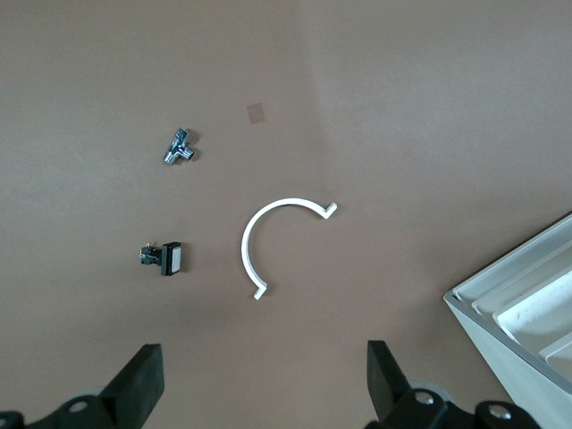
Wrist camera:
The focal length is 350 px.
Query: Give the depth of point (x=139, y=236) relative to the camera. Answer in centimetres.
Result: Roughly 56.9 cm.
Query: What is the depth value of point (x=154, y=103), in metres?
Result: 0.546 m from the camera.
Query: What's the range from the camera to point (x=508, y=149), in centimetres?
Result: It's roughly 54.9 cm from the lens.
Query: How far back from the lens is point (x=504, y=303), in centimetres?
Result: That's 47.1 cm.
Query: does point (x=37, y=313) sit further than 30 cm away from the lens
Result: yes
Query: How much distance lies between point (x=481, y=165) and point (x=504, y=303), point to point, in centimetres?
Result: Straight line: 21.7 cm.
